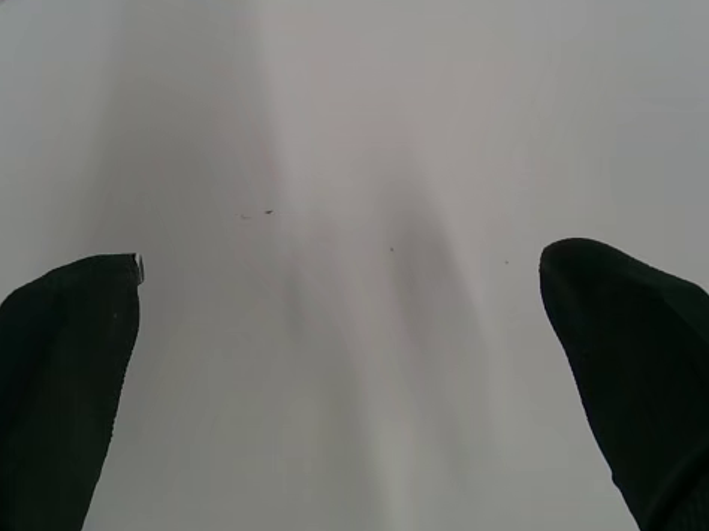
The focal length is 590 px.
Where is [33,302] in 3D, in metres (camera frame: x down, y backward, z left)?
(0.005, -0.072, 0.040)

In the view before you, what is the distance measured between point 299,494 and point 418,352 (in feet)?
0.138

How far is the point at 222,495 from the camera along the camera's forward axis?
121 mm

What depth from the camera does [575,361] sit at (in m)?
0.095

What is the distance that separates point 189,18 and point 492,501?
0.182 meters

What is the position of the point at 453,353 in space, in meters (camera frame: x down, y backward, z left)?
(0.021, -0.145, -0.024)

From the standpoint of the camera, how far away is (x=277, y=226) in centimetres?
15.9

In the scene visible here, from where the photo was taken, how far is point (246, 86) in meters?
0.188

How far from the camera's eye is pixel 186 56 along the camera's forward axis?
0.195 metres

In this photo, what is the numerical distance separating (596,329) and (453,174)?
0.305 ft

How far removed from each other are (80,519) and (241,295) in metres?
0.078

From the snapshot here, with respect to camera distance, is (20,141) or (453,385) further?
(20,141)

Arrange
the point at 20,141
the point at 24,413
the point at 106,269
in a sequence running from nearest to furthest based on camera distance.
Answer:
the point at 24,413 < the point at 106,269 < the point at 20,141

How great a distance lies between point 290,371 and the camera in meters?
0.138

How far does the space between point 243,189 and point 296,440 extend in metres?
0.072

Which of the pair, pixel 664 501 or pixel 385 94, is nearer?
pixel 664 501

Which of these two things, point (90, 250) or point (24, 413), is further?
point (90, 250)

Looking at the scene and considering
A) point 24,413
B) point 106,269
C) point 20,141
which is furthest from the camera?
point 20,141

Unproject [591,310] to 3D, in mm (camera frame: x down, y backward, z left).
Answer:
(6, -87, -34)

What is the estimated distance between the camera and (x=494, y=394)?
0.461 feet

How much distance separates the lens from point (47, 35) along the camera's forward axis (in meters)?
0.198

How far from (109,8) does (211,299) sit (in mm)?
132

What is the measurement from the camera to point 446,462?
0.132m
